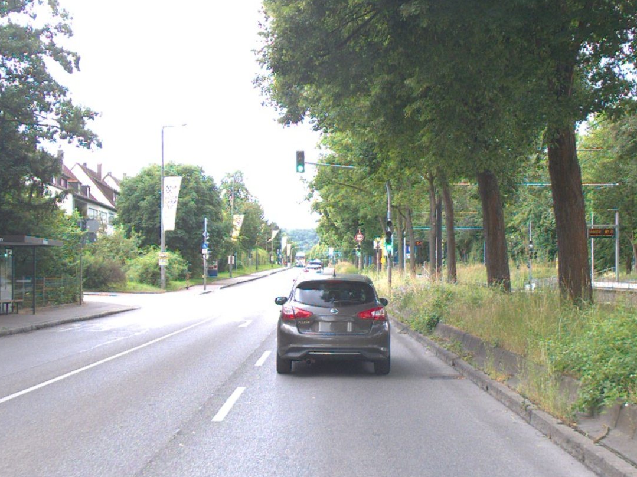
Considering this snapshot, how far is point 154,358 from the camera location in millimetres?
17262

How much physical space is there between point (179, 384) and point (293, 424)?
11.8ft

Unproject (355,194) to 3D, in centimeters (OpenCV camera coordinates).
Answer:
(225, -254, 5750)

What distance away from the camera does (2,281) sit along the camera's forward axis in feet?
105

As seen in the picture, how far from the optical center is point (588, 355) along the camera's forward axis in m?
9.70

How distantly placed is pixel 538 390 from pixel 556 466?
2899mm

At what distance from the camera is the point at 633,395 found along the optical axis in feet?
28.2

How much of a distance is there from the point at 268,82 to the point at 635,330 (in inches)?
411

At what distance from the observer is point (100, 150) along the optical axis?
3146 centimetres

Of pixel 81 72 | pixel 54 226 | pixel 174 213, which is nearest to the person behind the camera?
pixel 81 72

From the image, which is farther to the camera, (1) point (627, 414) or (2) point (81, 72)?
(2) point (81, 72)

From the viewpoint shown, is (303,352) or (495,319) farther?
(495,319)

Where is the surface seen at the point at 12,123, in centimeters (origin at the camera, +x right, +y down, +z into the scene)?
(-973, -348, 3088)

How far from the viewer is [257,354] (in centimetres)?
1799

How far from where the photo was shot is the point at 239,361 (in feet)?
54.7

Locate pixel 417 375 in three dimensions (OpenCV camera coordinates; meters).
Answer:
(1.56, 2.07, 14.96)

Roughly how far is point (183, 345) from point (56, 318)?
44.4 feet

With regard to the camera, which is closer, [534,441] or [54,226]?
[534,441]

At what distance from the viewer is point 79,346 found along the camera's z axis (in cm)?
2112

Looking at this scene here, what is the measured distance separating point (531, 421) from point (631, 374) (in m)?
1.53

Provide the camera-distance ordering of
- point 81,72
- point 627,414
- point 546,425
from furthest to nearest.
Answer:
point 81,72 > point 546,425 > point 627,414

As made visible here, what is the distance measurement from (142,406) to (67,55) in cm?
2058

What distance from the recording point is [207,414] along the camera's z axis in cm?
1042
